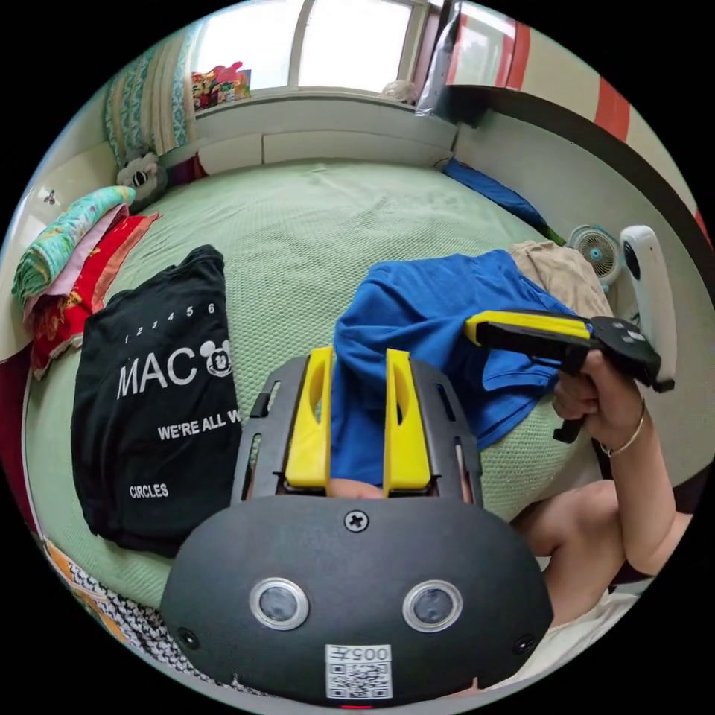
Which is farther away in this picture, the point at (494, 412) or the point at (335, 218)?
the point at (335, 218)

Quick one: depth of the point at (175, 311)?
~22.1 centimeters

camera to the point at (375, 185) distance pls
~73.0 centimeters

From where this photo was taken, how far away is the point at (537, 284)?
~35.8 centimeters

Please determine whether the point at (231, 240) is closer to the camera than the point at (183, 363).
no

What's the length of the vector from the point at (375, 185) to the point at (231, 240)?
~69.1 centimeters

Using depth, how far is the point at (183, 363) from the point at (537, 284)?
~66.9 centimeters

Determine the distance from the point at (175, 311) to the point at (494, 412).
~49.1 centimeters

